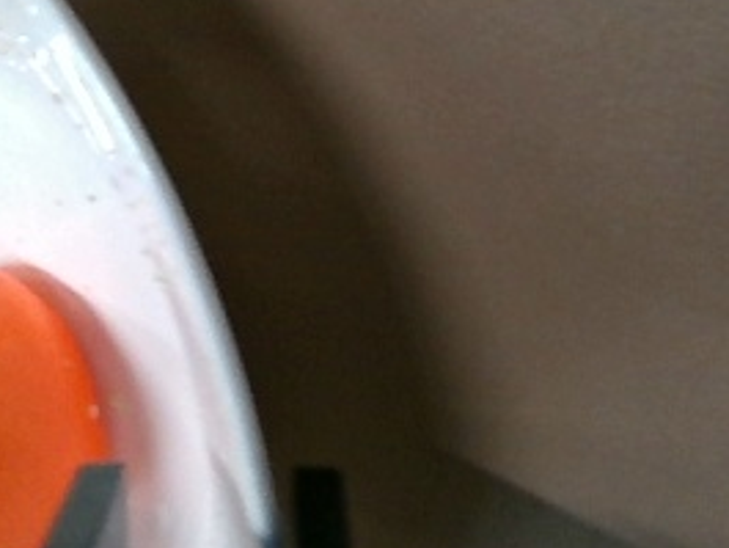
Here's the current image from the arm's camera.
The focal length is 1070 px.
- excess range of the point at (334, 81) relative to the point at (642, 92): 1.1in
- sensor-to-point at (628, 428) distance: 5.9in
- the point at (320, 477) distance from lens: 6.2in
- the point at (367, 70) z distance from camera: 6.1in
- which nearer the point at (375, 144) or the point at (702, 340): the point at (702, 340)
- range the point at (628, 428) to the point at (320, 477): 1.7in
